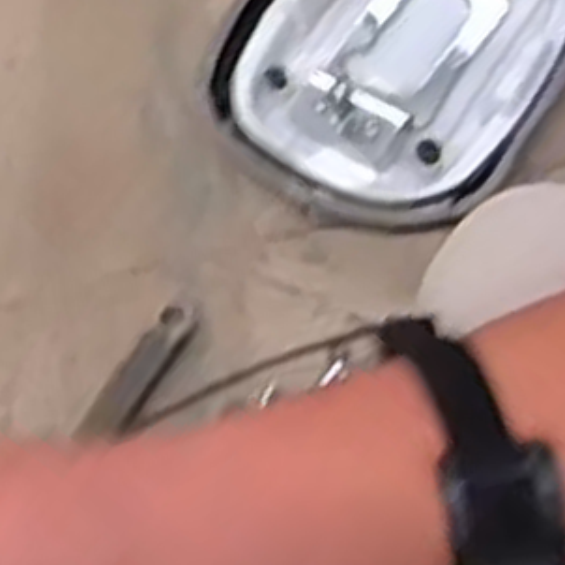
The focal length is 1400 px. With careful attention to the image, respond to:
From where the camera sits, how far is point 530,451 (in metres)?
0.41

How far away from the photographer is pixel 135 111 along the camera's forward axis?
114.9cm

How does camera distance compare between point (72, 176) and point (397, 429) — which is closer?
point (397, 429)

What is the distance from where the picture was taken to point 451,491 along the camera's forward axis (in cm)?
41.3

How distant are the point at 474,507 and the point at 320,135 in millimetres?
708

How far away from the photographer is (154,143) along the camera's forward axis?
3.722 ft

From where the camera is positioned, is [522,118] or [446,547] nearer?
[446,547]

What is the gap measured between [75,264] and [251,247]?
136 mm

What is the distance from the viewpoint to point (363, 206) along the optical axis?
41.11 inches

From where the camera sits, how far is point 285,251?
107.4 cm

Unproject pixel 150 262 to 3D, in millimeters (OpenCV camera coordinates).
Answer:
(-101, -15, 1083)

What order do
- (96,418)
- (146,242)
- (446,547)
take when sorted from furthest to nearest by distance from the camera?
(146,242), (96,418), (446,547)

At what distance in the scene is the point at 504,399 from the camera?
41.6 cm

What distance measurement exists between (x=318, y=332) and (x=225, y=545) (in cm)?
62.1

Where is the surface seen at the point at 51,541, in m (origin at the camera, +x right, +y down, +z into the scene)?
(-0.067, 0.076, 0.411)

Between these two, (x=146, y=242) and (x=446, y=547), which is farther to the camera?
(x=146, y=242)

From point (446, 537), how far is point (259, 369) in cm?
60.8

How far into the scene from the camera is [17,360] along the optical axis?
1.06 meters

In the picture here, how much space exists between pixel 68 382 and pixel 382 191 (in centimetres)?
27.6

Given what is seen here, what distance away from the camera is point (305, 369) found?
1016 millimetres

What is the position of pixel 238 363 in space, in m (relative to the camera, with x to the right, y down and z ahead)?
(-0.032, 0.059, 1.022)

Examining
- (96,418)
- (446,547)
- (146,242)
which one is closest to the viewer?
(446,547)

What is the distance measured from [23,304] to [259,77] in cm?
25.3
